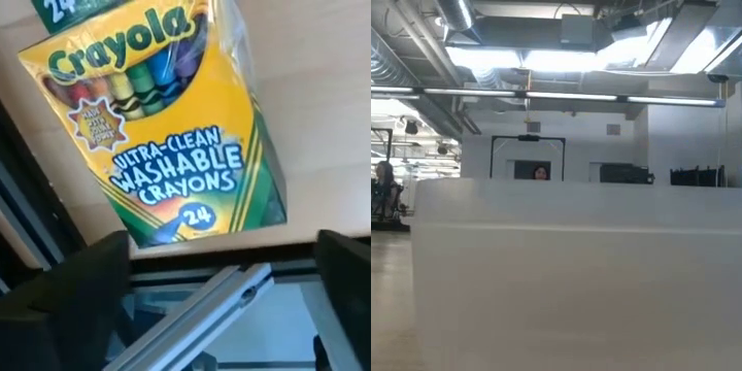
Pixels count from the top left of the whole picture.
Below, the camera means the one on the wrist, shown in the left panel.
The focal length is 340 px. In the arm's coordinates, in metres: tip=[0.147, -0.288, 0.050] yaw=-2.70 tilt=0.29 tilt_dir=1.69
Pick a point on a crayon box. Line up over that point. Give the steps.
Crayon box: pixel (164, 123)
Where the gripper would land: (218, 189)
Error right in the image: about -0.021 m
Error up in the image: about 0.028 m
Image right, in the arm's axes = (cos(yaw), sin(yaw)) = (cos(-2.70), sin(-2.70)) = (-0.904, -0.427)
Image up, in the arm's axes = (-sin(yaw), cos(yaw)) = (0.427, -0.904)
Move = error right * image right + error up * image up = -0.021 * (-0.904, -0.427) + 0.028 * (0.427, -0.904) = (0.031, -0.016) m
New position = tip + move = (0.147, -0.288) + (0.031, -0.016) = (0.178, -0.304) m
Distance to move = sqrt(0.031^2 + (-0.016)^2) = 0.035 m
Lined up already (within 0.02 m)? 0.035 >= 0.02, so no
